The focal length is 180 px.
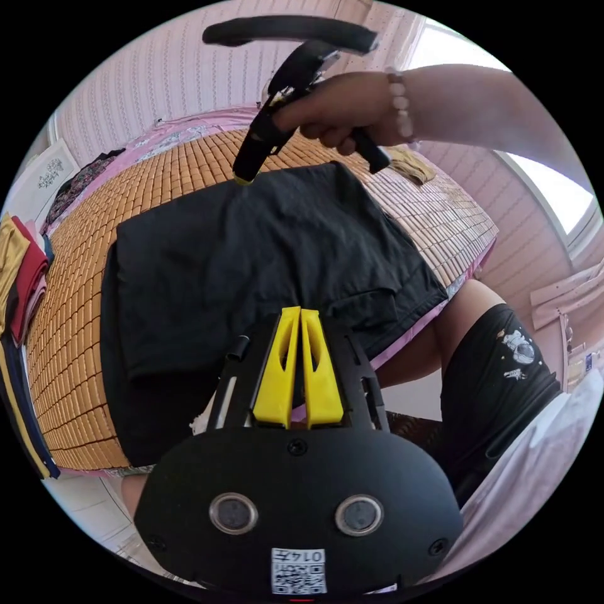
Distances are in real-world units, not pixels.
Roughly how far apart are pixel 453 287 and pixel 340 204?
0.29 meters

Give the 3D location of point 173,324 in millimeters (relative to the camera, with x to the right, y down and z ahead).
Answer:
(-147, 19, 169)

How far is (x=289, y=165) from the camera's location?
1.136 ft

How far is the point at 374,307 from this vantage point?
197mm

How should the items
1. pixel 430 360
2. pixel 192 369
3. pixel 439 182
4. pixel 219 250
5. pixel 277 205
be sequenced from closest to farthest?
1. pixel 192 369
2. pixel 219 250
3. pixel 277 205
4. pixel 430 360
5. pixel 439 182

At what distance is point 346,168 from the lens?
30.9cm

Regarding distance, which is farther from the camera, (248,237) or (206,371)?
(248,237)

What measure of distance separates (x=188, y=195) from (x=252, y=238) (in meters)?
0.20

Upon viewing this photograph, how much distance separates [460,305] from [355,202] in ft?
1.01

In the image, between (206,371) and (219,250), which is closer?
(206,371)

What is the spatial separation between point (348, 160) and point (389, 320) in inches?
19.81

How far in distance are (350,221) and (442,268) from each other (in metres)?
0.20

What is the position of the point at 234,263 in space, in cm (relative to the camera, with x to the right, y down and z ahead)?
(-8.6, -5.5, 20.8)

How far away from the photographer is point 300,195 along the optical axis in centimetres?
28.0

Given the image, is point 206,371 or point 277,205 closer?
point 206,371

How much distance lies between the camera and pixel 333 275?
22.1cm

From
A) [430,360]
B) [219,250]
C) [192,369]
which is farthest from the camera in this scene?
[430,360]

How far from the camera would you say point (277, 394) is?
0.222 feet

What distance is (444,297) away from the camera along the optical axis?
0.24 m

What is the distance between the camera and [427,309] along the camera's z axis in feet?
0.74

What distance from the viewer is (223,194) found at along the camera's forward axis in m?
0.26

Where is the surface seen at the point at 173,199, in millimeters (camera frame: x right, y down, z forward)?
(-254, -213, 251)

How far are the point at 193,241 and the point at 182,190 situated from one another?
0.19 meters
